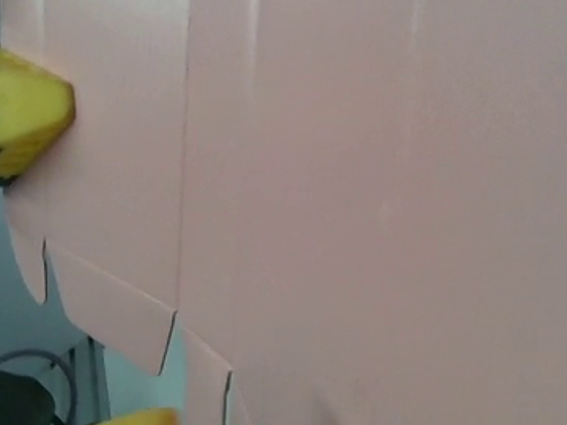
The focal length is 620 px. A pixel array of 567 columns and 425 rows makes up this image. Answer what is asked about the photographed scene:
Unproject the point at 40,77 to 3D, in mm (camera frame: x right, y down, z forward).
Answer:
(-99, -55, 253)

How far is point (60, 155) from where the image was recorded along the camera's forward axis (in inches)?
10.59

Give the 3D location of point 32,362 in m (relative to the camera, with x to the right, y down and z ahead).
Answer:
(-0.333, 0.199, 0.835)

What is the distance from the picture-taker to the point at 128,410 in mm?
626

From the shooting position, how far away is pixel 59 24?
25.3 centimetres

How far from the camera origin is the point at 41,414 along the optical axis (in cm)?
53.2

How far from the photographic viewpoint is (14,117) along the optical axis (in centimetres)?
25.4

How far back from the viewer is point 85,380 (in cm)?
75.5

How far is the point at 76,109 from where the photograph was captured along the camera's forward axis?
252 millimetres

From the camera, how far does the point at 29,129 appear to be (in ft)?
0.836

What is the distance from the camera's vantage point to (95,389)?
72.6cm

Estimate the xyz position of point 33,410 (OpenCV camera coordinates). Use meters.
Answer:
(-0.208, 0.165, 0.526)
